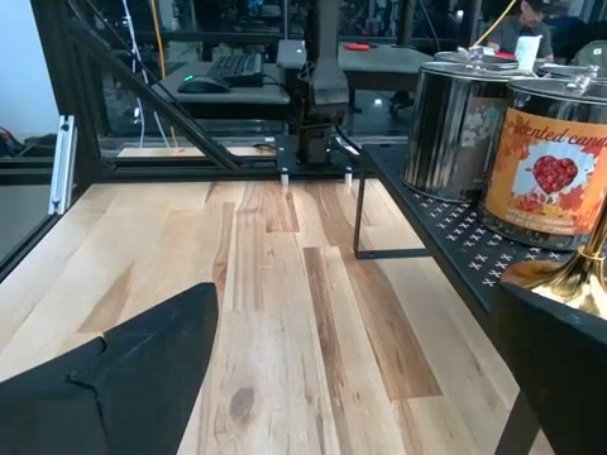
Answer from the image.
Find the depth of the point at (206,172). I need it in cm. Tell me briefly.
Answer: Approximately 68.8 cm.
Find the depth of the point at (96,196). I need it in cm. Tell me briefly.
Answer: Approximately 63.3 cm.
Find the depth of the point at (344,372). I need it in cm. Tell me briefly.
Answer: Approximately 33.3 cm.
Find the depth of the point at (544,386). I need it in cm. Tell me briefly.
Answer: Approximately 8.4 cm.
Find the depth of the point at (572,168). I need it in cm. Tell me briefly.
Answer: Approximately 22.1 cm.
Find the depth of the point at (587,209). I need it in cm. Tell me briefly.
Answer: Approximately 23.0 cm.
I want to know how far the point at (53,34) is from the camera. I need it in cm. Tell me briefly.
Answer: Close to 58.8 cm.
